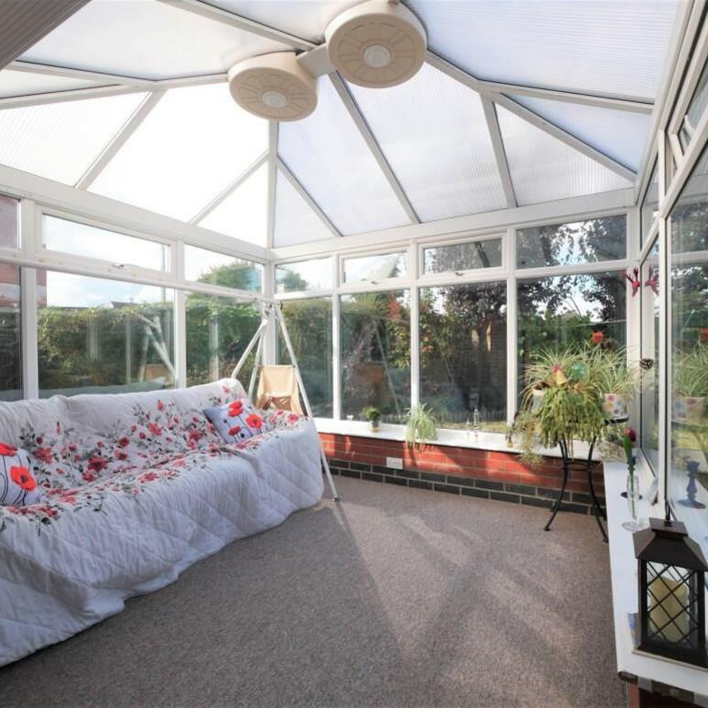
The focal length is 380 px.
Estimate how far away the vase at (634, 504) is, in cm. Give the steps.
Opposite edges: (632, 470), (635, 531)
Real span ≈ 25.0 cm
Apparent span = √((635 - 632)² + (531 - 470)²) = 61 px
Distance = focal length · real span / apparent span = 380 · 25.0 / 61 = 155.7 cm
